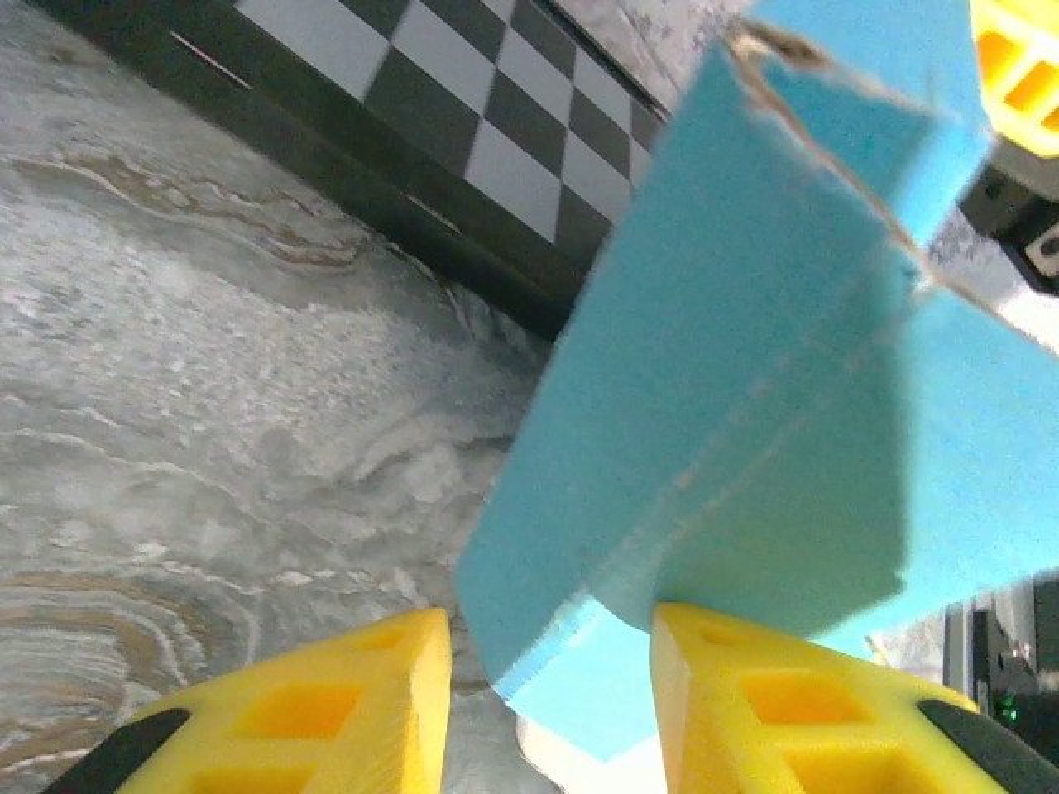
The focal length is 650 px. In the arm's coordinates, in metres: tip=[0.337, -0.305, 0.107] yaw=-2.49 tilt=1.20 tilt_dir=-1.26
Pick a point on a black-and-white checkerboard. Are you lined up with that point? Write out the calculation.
Black-and-white checkerboard: at (487, 86)
Spot straight below the gripper: (297, 725)
Offset right in the image ≈ 0.007 m
Offset up in the image ≈ 0.221 m
Image right, in the arm's axes = (cos(yaw), sin(yaw)) = (cos(-2.49), sin(-2.49)) = (-0.795, -0.606)
Image up, in the arm's axes = (-sin(yaw), cos(yaw)) = (0.606, -0.795)
Move = offset right * image right + offset up * image up = 0.007 * (-0.795, -0.606) + 0.221 * (0.606, -0.795) = (0.128, -0.180) m
Goal = tip + move = (0.337, -0.305) + (0.128, -0.180) = (0.465, -0.485) m
Length of the move = sqrt(0.128^2 + (-0.180)^2) = 0.221 m
Lined up (within 0.02 m)? 0.221 >= 0.02, so no
